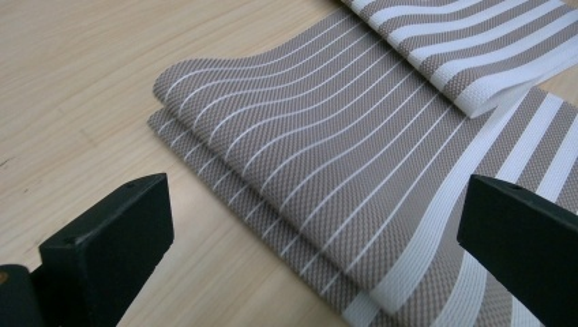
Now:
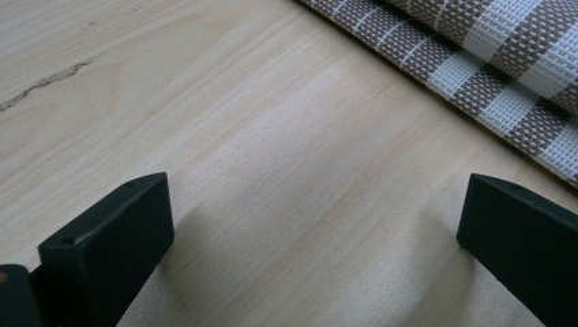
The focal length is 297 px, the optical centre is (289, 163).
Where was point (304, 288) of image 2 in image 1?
out of view
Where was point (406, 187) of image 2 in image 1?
out of view
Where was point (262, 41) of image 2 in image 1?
[200, 257]
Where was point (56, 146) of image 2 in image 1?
out of view
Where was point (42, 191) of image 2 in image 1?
out of view
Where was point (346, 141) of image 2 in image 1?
out of view
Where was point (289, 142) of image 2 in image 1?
out of view
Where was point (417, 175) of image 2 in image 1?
out of view
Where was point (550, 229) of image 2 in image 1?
on the gripper
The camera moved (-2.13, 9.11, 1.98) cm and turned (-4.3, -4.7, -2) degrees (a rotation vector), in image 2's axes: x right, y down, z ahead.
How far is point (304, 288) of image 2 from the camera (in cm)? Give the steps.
Same point in image 1: out of view, so can't triangulate
Estimated depth ≈ 9.2 cm
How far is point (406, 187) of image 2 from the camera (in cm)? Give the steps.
Same point in image 1: out of view, so can't triangulate
Estimated depth ≈ 10.6 cm
